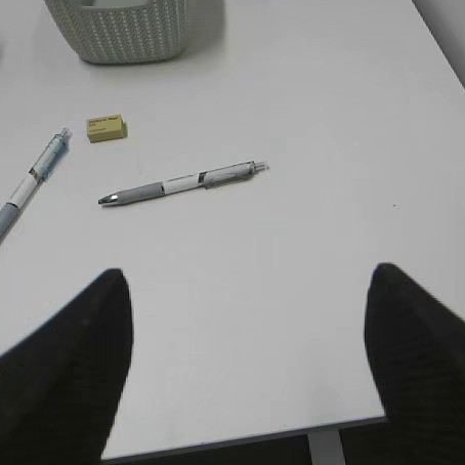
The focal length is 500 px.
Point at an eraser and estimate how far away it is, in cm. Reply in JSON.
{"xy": [109, 127], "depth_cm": 46.3}
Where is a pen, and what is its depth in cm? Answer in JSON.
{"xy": [39, 173], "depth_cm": 43.4}
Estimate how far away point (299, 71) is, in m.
0.524
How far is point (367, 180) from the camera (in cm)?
43.3
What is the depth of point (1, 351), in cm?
34.7
